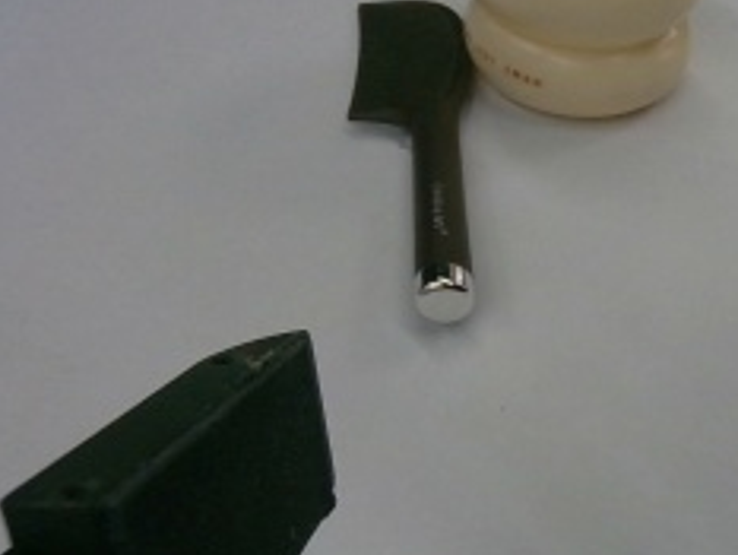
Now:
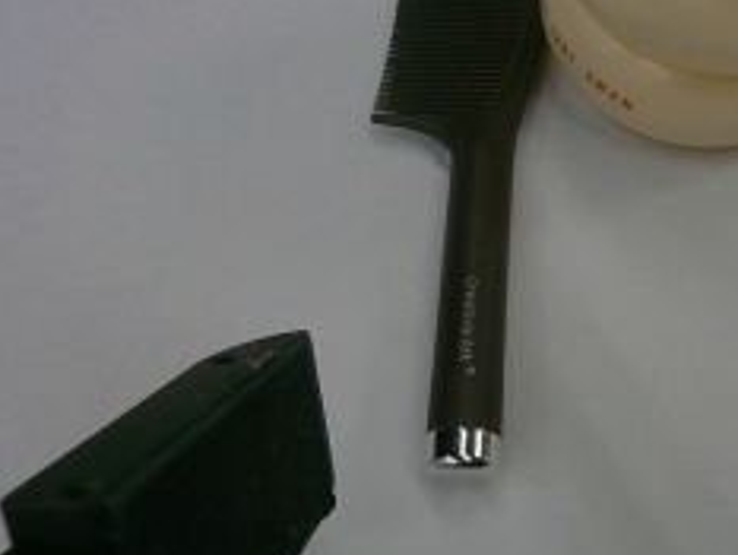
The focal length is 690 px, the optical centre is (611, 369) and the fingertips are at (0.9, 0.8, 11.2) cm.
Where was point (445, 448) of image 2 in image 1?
[430, 278]
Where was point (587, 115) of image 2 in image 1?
[510, 110]
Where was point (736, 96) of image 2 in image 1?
[616, 65]
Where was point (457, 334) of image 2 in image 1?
[431, 212]
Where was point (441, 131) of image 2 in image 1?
[401, 119]
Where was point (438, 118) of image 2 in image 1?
[398, 110]
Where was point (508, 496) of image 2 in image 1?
[485, 338]
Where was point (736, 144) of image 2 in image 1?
[627, 112]
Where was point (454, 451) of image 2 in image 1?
[438, 279]
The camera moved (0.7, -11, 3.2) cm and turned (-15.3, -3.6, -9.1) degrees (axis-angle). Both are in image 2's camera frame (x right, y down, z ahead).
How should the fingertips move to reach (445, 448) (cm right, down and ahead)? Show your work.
In image 1: (430, 278)
Lens distortion: small
Corrected for the turn = (430, 278) rotated by (15.3, 3.6, 9.1) degrees = (496, 55)
Disparity in y = 55 − 448 = -393 px
Pixels from centre = 55 − 369 = -314 px
Depth = (focal length × move down − pixels from centre × move ahead) ÷ disparity = (690 × (-11) − (-314) × 3.2) ÷ (-393) = (-7590 − (-1004.8)) ÷ (-393) = -6585.2 ÷ (-393) = 16.8 cm
Right of the camera = (x − centre x) × depth ÷ focal length = (445 − 611) × 16.8 ÷ 690 = -4.0 cm
Down from the camera = (y − centre y) × depth ÷ focal length = (448 − 369) × 16.8 ÷ 690 = 1.9 cm
From the fingertips = (right, down, depth) − fingertips = (-4.0, 1.9, 16.8) − (0.9, 0.8, 11.2) = (-4.9, 1.1, 5.6) cm
Would the fingertips close on that exact spot? no
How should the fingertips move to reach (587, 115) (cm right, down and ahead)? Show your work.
In image 1: (510, 110)
Lens distortion: small
Corrected for the turn = (510, 110) rotated by (15.3, 3.6, 9.1) degrees = (606, -139)
Disparity in y = -139 − 115 = -254 px
Pixels from centre = -139 − 369 = -508 px
Depth = (focal length × move down − pixels from centre × move ahead) ÷ disparity = (690 × (-11) − (-508) × 3.2) ÷ (-254) = (-7590 − (-1625.6)) ÷ (-254) = -5964.4 ÷ (-254) = 23.5 cm
Right of the camera = (x − centre x) × depth ÷ focal length = (587 − 611) × 23.5 ÷ 690 = -0.8 cm
Down from the camera = (y − centre y) × depth ÷ focal length = (115 − 369) × 23.5 ÷ 690 = -8.7 cm
From the fingertips = (right, down, depth) − fingertips = (-0.8, -8.7, 23.5) − (0.9, 0.8, 11.2) = (-1.7, -9.5, 12.3) cm
Would the fingertips close on that exact spot? no
